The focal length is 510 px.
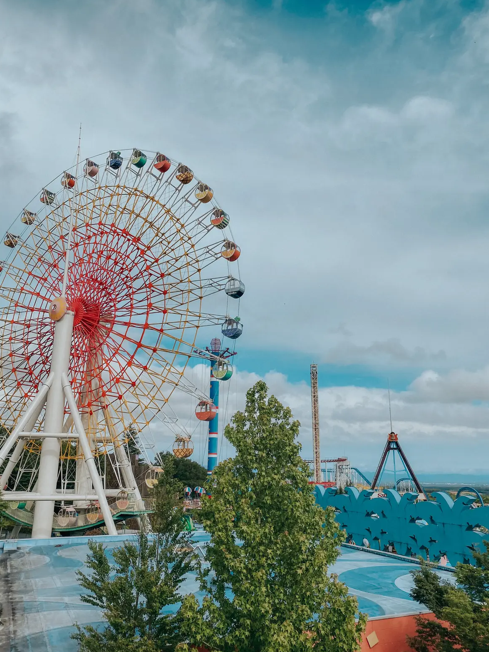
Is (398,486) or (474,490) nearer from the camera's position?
(474,490)

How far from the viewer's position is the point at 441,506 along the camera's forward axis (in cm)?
2466

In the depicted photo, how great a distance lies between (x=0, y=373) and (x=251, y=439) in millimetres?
27747

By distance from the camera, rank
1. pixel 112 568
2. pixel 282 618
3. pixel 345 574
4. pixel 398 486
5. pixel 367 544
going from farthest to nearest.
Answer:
pixel 398 486 > pixel 367 544 > pixel 345 574 > pixel 112 568 > pixel 282 618

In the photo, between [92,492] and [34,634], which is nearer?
[34,634]

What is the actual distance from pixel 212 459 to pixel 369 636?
1653 inches

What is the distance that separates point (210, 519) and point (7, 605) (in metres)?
8.85

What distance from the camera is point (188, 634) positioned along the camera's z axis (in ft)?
38.7

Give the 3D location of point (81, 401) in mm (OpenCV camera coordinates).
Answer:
(-10475, 4880, 32798)

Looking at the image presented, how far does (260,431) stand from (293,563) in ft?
10.2

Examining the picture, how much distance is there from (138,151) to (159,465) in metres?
21.5

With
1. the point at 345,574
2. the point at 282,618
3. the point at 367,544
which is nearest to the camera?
the point at 282,618

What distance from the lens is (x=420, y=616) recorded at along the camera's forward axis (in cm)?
1644

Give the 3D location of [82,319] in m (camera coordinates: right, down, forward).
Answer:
(-10.22, -0.42, 32.11)

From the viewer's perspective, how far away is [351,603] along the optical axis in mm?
11340

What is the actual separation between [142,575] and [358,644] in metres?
5.27

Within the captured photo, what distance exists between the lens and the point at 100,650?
11.5 m

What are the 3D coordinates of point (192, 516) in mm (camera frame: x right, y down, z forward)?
(-1321, 4850, 12972)

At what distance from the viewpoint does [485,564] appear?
56.9 ft

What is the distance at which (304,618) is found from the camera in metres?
11.0

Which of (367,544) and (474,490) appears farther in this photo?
(367,544)

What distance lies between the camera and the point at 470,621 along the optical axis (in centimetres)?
1363

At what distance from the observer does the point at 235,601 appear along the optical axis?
10.9 meters
